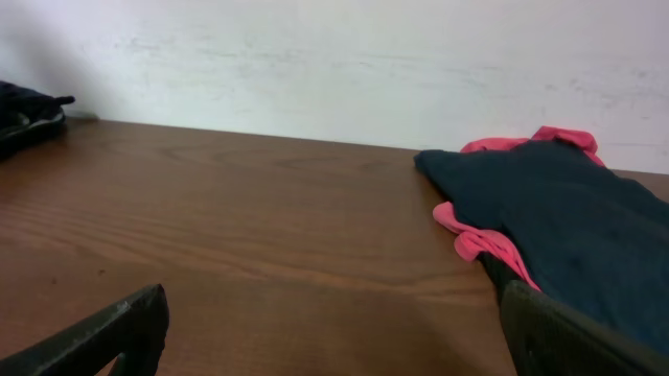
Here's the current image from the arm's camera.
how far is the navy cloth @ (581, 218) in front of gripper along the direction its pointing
That'd be 24.4 centimeters.

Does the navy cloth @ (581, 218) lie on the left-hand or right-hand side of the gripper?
It's right for the navy cloth @ (581, 218).

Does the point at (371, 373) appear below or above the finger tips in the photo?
In the photo, the point at (371, 373) is below the finger tips.

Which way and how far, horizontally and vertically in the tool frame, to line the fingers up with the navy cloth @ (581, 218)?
Go 26.7 centimeters right and 11.0 centimeters down.

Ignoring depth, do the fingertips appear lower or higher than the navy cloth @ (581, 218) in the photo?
The fingertips are lower in the photo.

